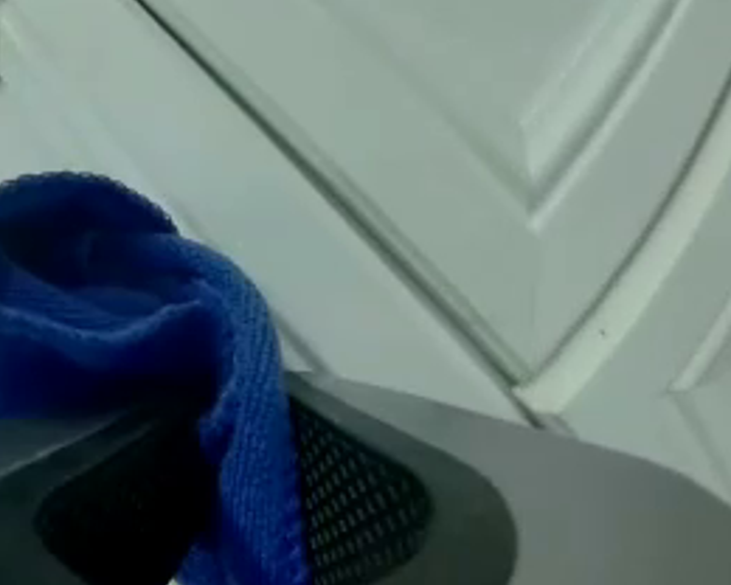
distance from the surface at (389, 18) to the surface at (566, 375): 109mm
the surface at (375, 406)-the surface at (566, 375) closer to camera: the surface at (375, 406)
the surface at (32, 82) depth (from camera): 87mm
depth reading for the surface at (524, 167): 112mm
